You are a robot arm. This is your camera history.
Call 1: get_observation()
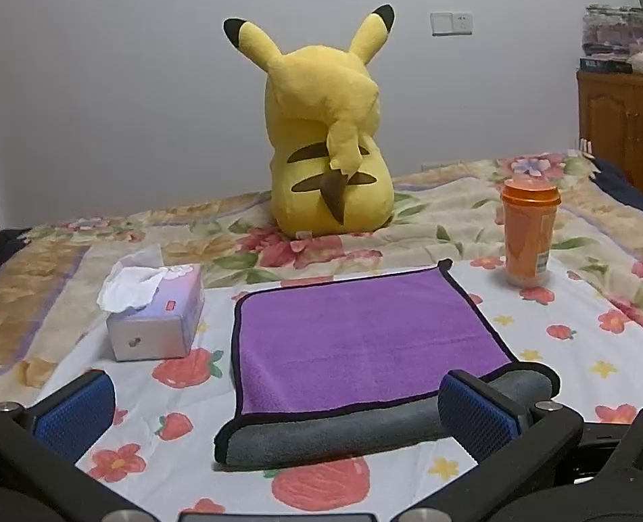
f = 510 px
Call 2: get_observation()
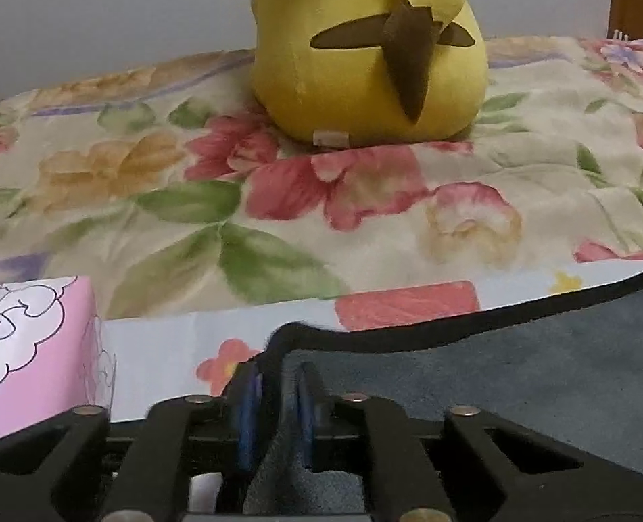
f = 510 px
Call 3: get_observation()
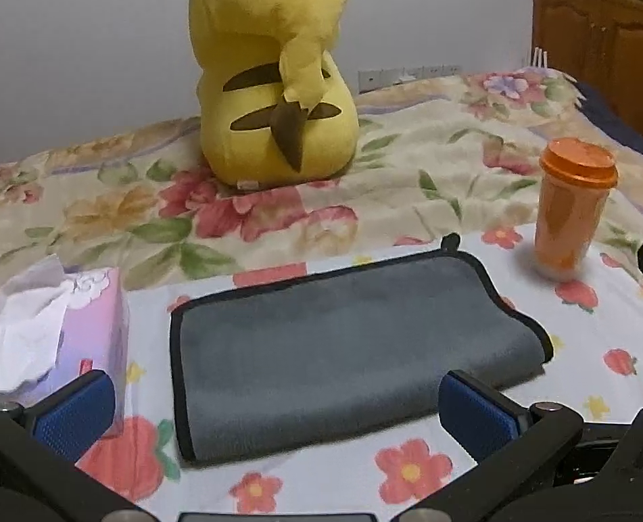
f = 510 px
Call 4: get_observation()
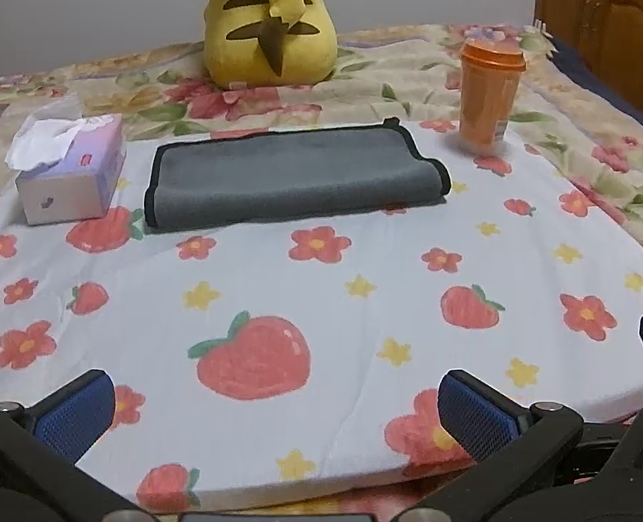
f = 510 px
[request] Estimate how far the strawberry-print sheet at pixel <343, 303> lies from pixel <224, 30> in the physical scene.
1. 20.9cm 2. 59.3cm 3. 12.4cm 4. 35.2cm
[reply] 2. 59.3cm
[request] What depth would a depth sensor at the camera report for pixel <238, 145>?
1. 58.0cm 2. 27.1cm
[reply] 1. 58.0cm
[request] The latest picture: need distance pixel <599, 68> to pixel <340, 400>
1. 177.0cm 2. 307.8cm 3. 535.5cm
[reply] 1. 177.0cm
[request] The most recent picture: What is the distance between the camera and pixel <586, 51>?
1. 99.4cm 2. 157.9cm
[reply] 2. 157.9cm
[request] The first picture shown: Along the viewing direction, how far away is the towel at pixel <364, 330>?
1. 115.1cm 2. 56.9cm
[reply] 2. 56.9cm
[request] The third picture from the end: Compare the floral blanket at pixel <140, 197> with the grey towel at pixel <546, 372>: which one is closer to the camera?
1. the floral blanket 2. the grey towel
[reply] 2. the grey towel
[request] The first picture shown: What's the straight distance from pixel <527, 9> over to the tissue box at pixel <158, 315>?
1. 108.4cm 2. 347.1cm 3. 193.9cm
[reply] 3. 193.9cm
